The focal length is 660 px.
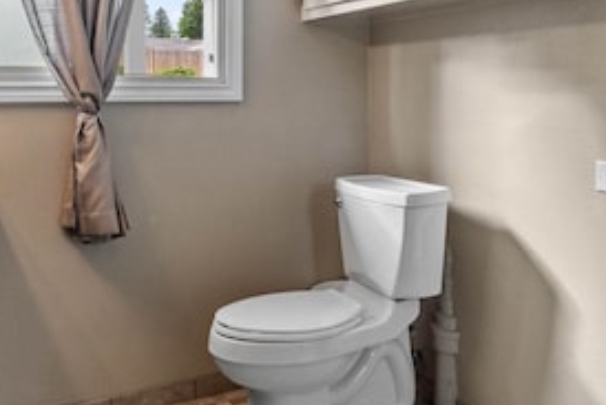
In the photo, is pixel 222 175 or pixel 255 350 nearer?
pixel 255 350

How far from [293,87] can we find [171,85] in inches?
19.2

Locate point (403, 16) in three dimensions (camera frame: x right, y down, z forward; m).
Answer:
(0.39, -0.72, 2.45)

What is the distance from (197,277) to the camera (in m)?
2.50

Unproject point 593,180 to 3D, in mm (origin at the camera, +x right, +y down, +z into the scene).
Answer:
(790, -68, 1790)

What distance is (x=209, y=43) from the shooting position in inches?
96.3

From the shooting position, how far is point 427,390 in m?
2.52

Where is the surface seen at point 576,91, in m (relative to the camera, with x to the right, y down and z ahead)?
(0.76, -0.31, 1.80)

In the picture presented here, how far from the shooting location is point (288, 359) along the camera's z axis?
195 centimetres

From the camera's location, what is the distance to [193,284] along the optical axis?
250 cm

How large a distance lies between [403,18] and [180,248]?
121cm

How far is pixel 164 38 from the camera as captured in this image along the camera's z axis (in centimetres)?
238

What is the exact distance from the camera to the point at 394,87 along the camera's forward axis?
255 centimetres

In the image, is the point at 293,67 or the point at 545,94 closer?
the point at 545,94

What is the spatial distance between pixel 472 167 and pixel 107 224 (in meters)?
1.22

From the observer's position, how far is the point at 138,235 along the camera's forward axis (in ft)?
7.82

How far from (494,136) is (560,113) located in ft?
0.89

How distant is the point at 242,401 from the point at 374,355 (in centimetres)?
62

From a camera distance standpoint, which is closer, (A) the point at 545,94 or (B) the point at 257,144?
(A) the point at 545,94

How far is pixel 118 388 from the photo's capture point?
2.43 meters

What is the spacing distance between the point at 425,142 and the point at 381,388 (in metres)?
0.85
